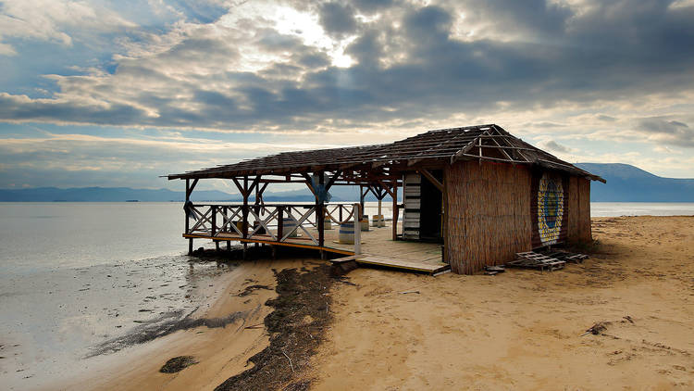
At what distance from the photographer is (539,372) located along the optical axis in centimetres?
346

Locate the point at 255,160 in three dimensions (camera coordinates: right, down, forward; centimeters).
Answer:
(-428, -163, 1639)

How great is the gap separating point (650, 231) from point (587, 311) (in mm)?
17516

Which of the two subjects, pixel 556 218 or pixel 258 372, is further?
pixel 556 218

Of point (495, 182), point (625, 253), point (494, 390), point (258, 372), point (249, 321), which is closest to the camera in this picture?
point (494, 390)

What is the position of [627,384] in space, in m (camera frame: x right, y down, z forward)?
(2.46, 1.66, 3.06)

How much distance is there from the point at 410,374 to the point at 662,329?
3.31m

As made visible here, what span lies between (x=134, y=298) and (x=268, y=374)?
24.6 feet

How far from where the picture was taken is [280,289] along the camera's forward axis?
28.4ft

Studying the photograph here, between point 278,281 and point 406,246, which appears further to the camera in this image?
point 406,246

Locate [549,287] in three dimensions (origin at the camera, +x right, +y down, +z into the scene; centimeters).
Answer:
(405, 185, 700)

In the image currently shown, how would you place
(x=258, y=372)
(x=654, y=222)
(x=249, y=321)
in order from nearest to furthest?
(x=258, y=372) < (x=249, y=321) < (x=654, y=222)

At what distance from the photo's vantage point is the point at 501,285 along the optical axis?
7.07m

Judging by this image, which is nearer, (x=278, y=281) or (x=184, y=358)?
(x=184, y=358)

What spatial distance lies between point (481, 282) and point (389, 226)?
12314mm

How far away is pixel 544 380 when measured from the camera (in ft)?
10.9

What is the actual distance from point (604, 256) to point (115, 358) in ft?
42.8

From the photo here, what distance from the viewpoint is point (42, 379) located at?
5379 millimetres

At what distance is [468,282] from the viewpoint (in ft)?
24.0

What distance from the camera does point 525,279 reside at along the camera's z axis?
7660mm

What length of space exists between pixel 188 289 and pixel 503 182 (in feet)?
30.8

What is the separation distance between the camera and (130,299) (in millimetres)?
9625

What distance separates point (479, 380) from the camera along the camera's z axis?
345 centimetres
